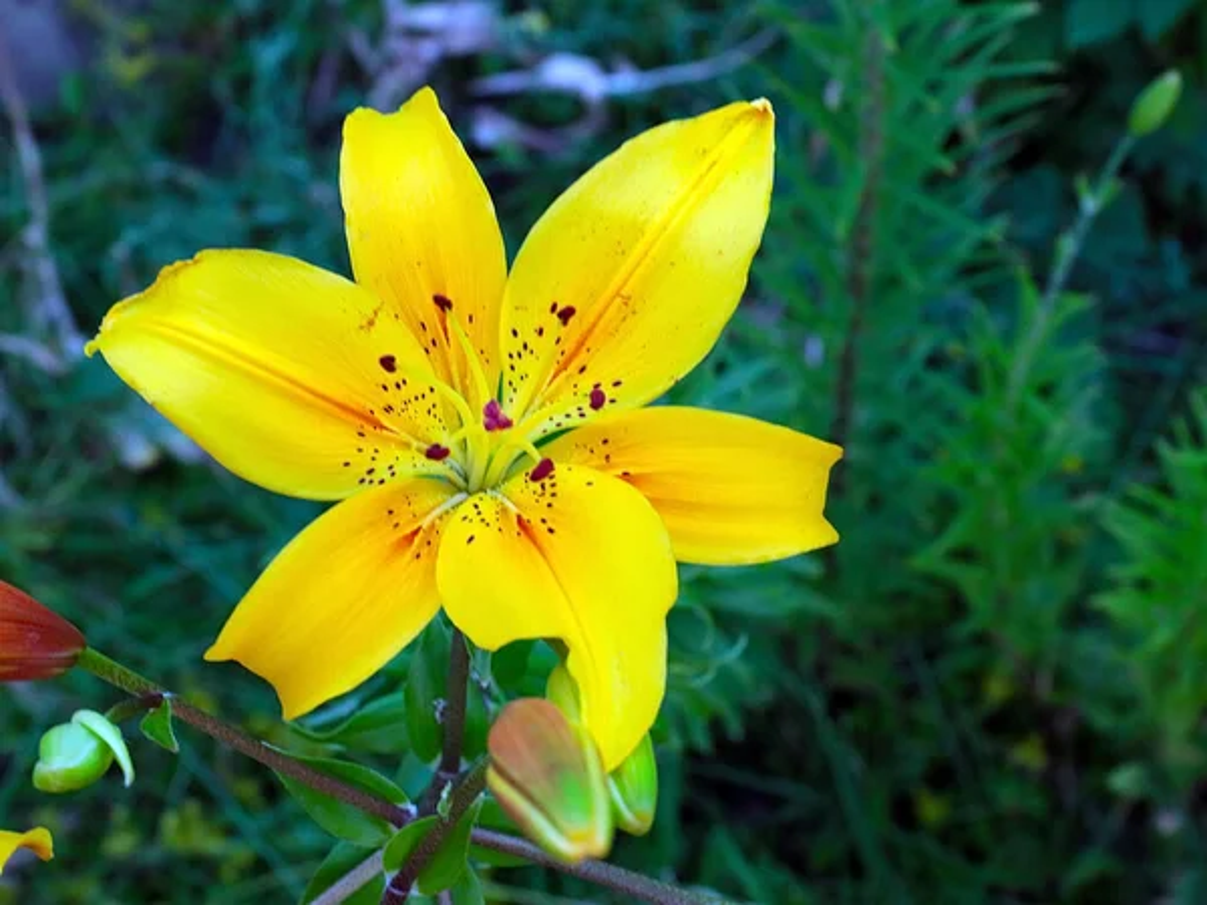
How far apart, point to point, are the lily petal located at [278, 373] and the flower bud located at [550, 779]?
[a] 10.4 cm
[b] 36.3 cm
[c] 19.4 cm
a
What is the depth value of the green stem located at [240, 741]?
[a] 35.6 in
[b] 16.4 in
b
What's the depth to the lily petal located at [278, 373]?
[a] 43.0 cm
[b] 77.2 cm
a
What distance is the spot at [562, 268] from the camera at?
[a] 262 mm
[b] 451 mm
b
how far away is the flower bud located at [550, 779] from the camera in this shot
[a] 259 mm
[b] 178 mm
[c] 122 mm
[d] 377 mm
d
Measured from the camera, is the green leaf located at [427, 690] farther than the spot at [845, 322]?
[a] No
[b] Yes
a
